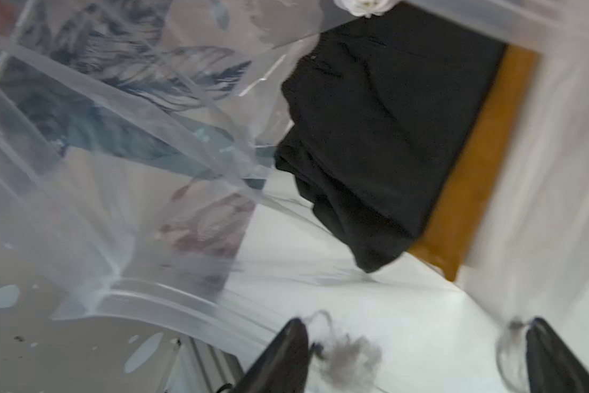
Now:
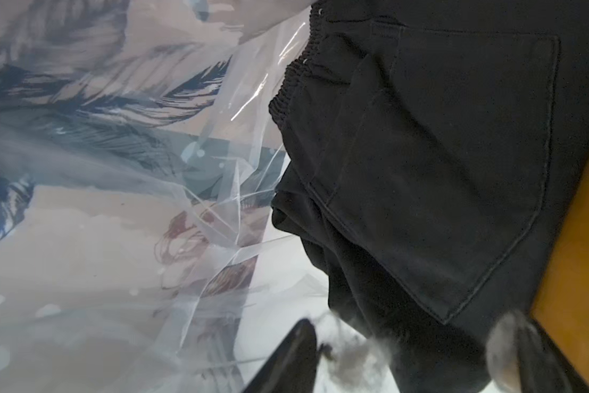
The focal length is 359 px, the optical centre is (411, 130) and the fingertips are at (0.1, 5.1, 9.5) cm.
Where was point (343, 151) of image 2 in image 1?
[334, 120]
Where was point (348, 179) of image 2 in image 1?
[335, 138]
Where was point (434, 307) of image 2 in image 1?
[380, 210]
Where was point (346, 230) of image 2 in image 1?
[330, 170]
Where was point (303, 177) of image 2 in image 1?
[302, 137]
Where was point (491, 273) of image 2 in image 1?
[415, 190]
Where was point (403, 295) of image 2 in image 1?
[362, 206]
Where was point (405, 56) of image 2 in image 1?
[382, 64]
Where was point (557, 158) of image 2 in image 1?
[455, 130]
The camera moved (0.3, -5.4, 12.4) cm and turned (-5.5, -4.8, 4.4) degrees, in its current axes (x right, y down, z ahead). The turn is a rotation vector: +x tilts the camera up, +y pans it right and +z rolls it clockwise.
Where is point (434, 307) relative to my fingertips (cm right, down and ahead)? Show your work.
Same point in image 1: (380, 210)
Lens distortion: small
Corrected for the turn = (380, 210) rotated by (5.5, 4.8, -4.4) degrees = (415, 175)
Parallax in y = 175 - 307 = -132 px
Pixels from centre = 175 - 130 = 45 px
Depth = (focal length * move down - pixels from centre * move ahead) / parallax = (359 * (-5.4) - 45 * 12.4) / (-132) = (-1938.6 - 558) / (-132) = -2496.6 / (-132) = 18.9 cm
Right of the camera: about 1.2 cm
Down from the camera: about 8.7 cm
Offset = (right, down, depth) - fingertips = (1.2, 8.7, 18.9) - (0.1, 5.1, 9.5) = (1.1, 3.6, 9.4) cm
Between the fingers? no
